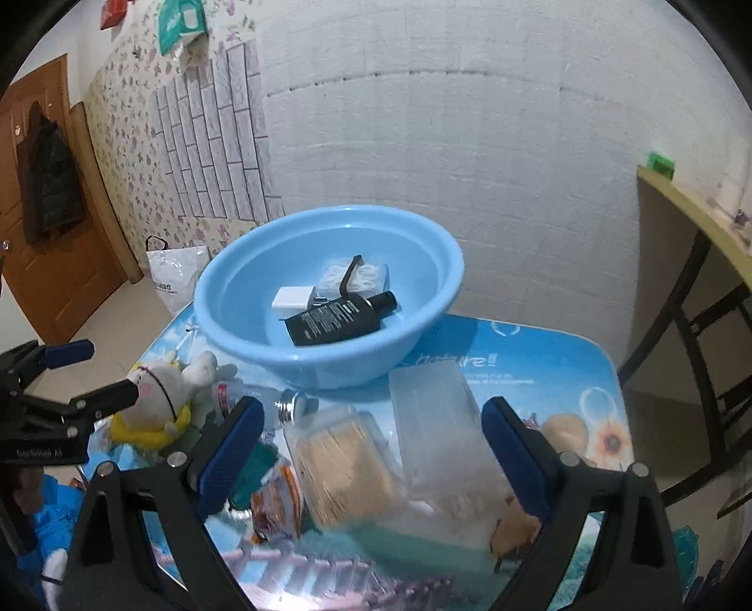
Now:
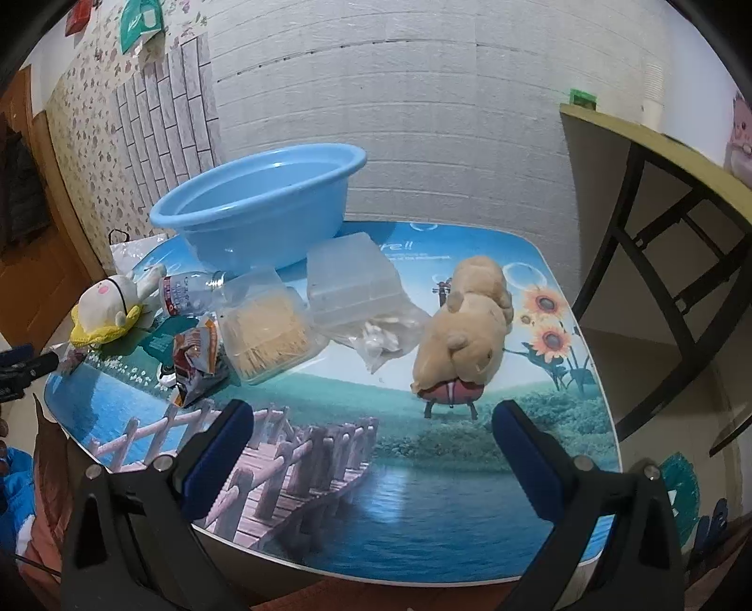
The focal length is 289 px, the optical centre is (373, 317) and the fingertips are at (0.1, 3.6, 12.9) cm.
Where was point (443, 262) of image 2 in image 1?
[526, 388]
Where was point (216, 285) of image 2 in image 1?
[285, 407]
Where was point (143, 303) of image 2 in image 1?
[192, 400]
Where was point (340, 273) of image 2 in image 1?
[433, 433]
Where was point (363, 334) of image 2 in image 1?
[453, 505]
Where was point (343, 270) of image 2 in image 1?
[435, 428]
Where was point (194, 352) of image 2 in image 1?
[277, 519]
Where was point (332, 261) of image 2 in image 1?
[422, 410]
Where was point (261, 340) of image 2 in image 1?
[343, 489]
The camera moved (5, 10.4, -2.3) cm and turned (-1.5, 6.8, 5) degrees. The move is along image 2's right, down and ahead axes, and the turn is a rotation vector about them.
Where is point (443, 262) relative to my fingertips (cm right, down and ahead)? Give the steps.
In image 1: (526, 388)
Lens distortion: too large to triangulate
Estimated depth ≈ 27.9 cm
Right of the camera ≈ 7.0 cm
Down from the camera ≈ -5.5 cm
From the fingertips = (right, down, depth) − fingertips = (7.0, -5.5, 27.9) − (0.1, 3.6, 12.9) = (6.9, -9.1, 15.0) cm
Between the fingers? no
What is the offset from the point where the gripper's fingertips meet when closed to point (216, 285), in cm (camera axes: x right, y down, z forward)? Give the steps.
In image 1: (285, 407)
Lens distortion: too large to triangulate
Estimated depth ≈ 22.4 cm
Right of the camera ≈ -13.7 cm
Down from the camera ≈ -2.8 cm
From the fingertips = (right, down, depth) − fingertips = (-13.7, -2.8, 22.4) − (0.1, 3.6, 12.9) = (-13.8, -6.4, 9.5) cm
Between the fingers? no
